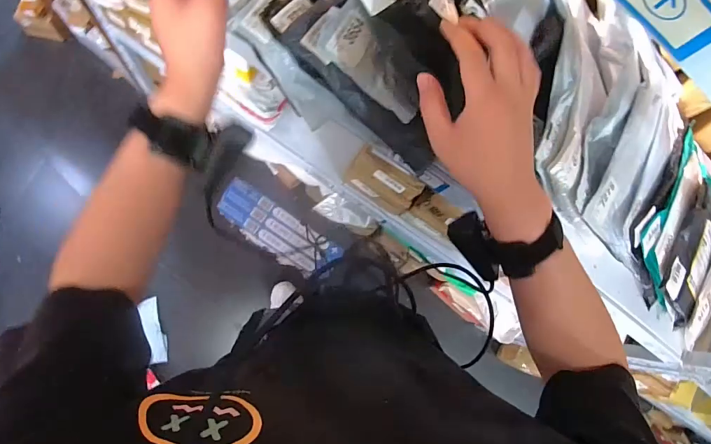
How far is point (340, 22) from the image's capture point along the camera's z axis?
1.365ft

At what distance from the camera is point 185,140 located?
1.086 feet

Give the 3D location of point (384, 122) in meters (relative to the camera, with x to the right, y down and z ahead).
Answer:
(0.034, -0.116, 0.493)

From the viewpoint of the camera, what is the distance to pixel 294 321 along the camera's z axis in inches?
19.36

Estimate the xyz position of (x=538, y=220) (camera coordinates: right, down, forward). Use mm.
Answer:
(149, 1, 329)

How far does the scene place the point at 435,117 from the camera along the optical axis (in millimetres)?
331

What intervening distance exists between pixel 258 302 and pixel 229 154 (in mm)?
1045

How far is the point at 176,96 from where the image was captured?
31.2 centimetres

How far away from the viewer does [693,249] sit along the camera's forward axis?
515 mm

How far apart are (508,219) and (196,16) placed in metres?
0.301

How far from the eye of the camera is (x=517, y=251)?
1.152 ft

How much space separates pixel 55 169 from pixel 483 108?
160.7cm

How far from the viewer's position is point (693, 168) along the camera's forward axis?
21.62 inches

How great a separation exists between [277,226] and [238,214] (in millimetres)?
136

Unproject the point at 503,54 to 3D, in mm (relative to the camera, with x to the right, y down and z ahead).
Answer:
(115, -126, 299)

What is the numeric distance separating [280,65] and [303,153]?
400 millimetres

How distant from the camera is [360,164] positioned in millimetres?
739
